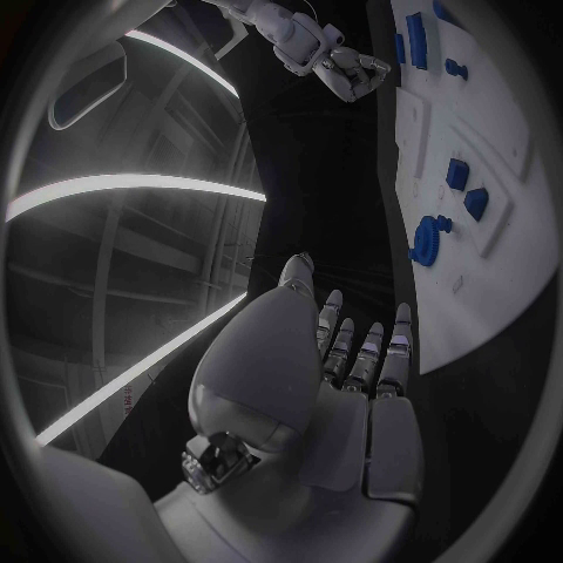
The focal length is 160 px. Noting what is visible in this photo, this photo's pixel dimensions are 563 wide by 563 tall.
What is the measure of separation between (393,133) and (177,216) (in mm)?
2792

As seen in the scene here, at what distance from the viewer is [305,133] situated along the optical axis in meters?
1.157

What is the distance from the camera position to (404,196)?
0.270m

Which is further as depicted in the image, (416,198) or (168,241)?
(168,241)

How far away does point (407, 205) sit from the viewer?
253mm

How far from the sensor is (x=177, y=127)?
5.897 ft

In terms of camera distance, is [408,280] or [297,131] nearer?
[408,280]

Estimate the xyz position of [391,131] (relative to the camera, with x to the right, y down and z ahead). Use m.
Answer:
(0.310, -0.346, 0.311)

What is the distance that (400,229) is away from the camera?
314 mm

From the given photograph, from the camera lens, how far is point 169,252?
6.839ft

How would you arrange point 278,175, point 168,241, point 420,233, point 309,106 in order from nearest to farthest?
point 420,233 → point 309,106 → point 278,175 → point 168,241

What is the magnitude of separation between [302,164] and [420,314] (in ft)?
4.938

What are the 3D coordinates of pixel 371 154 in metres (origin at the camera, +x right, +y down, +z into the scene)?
(0.714, -0.832, 1.008)

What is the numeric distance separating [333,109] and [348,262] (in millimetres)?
1014

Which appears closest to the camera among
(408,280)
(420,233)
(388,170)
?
(420,233)

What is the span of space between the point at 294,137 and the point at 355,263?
1062mm

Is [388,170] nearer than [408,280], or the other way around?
[408,280]

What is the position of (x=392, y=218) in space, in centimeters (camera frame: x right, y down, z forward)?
(31.5, -14.6, 37.9)

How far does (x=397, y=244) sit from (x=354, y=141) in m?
1.114

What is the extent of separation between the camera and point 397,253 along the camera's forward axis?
1.127ft

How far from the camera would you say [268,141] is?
1361mm

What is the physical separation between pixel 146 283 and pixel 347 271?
2.665 m

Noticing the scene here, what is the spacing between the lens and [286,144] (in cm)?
130.4
